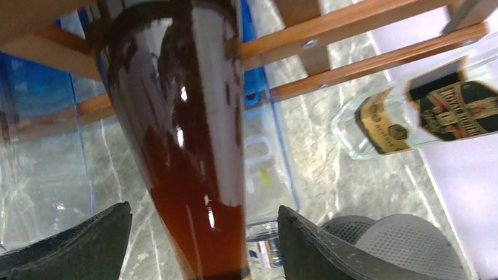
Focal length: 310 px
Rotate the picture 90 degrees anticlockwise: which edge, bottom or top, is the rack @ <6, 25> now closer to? bottom
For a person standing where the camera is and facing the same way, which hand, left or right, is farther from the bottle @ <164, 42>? right
